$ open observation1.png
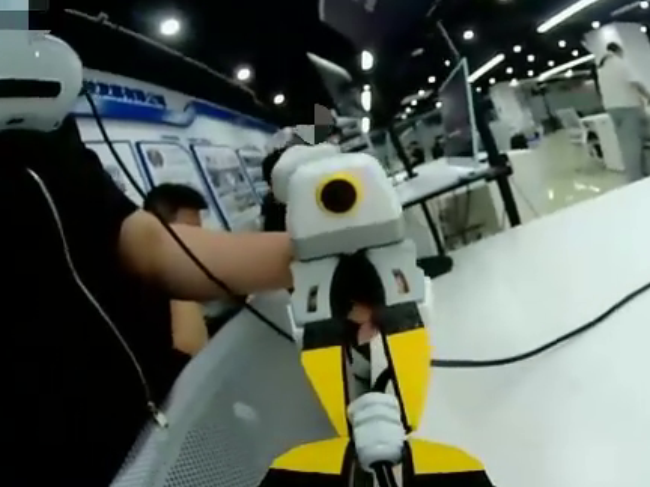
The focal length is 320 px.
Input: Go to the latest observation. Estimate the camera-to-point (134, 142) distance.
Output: Roughly 186.6 cm from the viewpoint.
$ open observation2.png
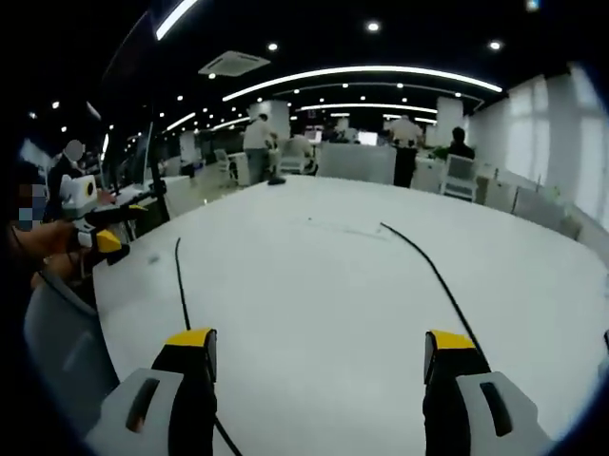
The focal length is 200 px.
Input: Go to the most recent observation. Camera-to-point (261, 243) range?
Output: Roughly 47.3 cm.
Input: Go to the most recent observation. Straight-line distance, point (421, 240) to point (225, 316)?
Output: 46.6 cm
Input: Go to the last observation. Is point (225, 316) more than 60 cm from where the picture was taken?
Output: no
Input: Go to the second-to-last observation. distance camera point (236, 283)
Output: Looks like 33.0 cm.
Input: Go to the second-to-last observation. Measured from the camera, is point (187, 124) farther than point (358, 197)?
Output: yes
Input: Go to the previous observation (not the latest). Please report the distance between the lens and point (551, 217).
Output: Roughly 58.5 cm from the viewpoint.
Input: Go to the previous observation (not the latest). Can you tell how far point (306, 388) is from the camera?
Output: Close to 30.1 cm.
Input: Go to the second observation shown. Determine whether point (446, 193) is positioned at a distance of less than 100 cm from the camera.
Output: no
